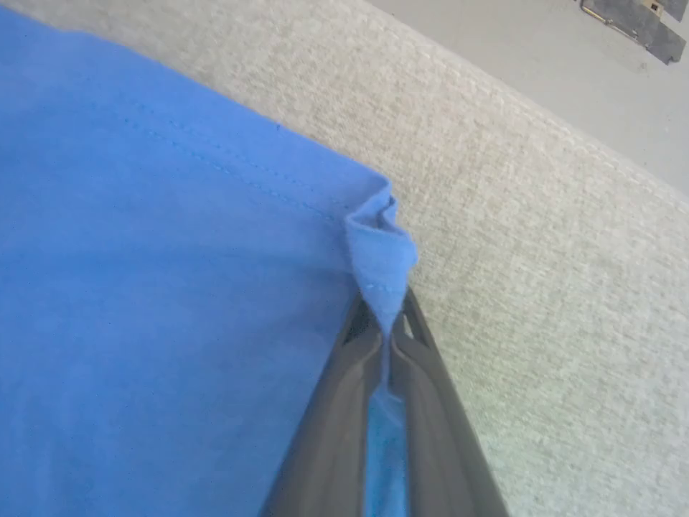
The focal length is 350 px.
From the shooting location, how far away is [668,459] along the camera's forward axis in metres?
0.12

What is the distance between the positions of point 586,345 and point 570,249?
0.04m

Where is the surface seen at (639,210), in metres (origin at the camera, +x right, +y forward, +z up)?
(0.118, 0.130, 0.019)

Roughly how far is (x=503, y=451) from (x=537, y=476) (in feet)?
0.05

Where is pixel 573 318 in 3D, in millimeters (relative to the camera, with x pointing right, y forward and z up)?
(84, 123, -22)

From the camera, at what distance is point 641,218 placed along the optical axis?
12.9 cm

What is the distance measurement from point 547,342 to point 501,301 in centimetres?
2.4

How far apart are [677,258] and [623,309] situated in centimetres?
3.3

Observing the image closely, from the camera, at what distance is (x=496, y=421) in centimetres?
11.5

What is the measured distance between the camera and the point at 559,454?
115mm

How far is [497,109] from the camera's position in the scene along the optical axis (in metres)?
0.13

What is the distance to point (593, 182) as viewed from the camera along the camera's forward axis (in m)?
0.13

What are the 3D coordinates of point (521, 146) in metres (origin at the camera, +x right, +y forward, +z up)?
(0.067, 0.129, 0.042)

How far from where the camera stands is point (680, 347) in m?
0.12

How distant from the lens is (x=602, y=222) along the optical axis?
0.13m

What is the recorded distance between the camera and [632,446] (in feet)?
0.38

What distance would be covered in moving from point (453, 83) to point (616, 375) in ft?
0.40
